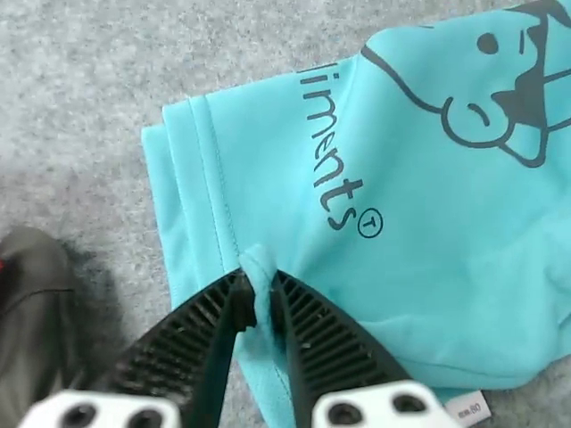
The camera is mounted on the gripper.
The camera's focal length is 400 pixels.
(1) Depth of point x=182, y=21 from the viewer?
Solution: I'd say 7.4 inches.
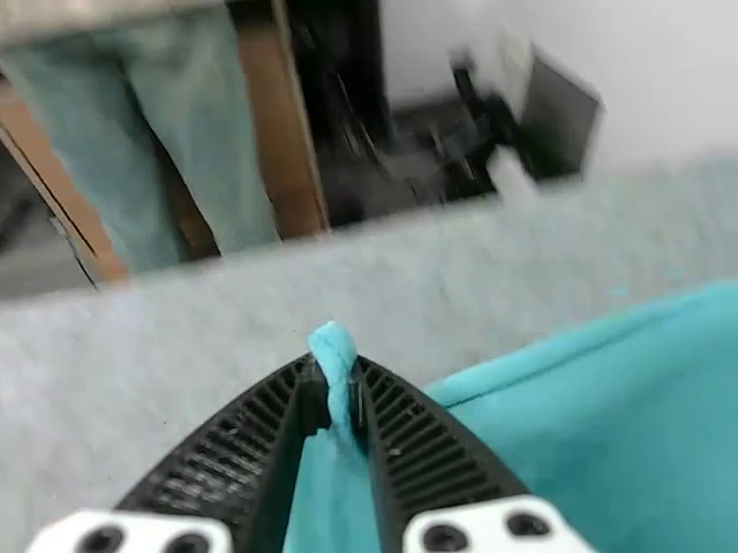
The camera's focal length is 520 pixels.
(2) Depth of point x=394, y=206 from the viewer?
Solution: I'd say 59.5 inches.
